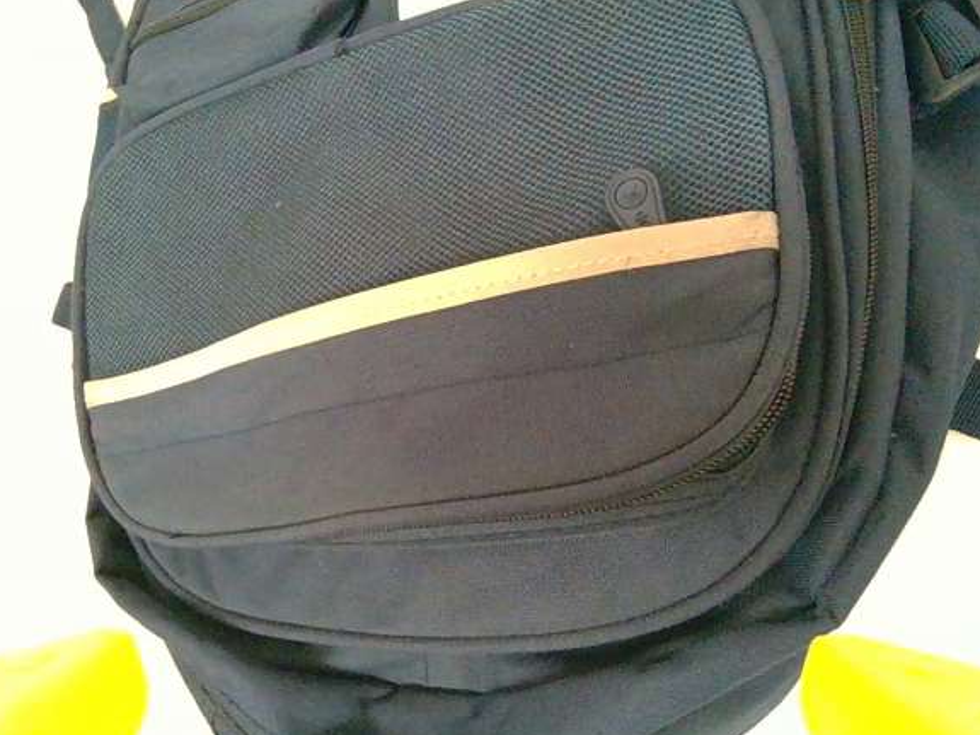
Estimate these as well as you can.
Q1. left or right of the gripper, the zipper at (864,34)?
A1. Right

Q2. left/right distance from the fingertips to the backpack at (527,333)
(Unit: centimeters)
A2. Right: 1.3 centimeters

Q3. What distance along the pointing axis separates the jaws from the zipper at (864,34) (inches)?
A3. 5.4 inches

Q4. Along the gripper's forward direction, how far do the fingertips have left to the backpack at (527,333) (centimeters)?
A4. 9.6 centimeters

